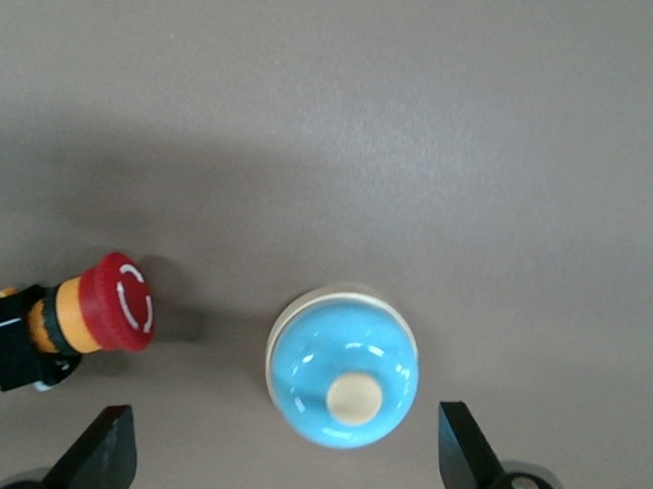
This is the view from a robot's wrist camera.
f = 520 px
<question>to point at the bell at (340, 366) how must the gripper move in left right and up down</question>
<answer>Right 18 millimeters, up 5 millimeters</answer>
<question>After going 10 millimeters forward, am I still short of the bell at (340, 366)?</question>
<answer>Yes</answer>
